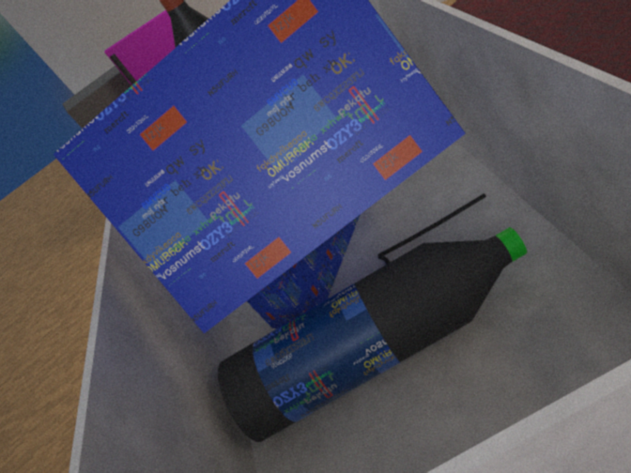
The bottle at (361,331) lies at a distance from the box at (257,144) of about 18.6 cm.
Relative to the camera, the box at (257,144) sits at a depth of 41.0 cm.
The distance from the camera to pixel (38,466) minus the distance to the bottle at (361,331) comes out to 146.1 cm.
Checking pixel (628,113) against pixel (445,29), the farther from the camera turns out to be pixel (445,29).
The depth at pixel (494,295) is 48.8 cm.
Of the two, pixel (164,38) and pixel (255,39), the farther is pixel (164,38).
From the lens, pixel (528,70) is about 38.0 cm away.
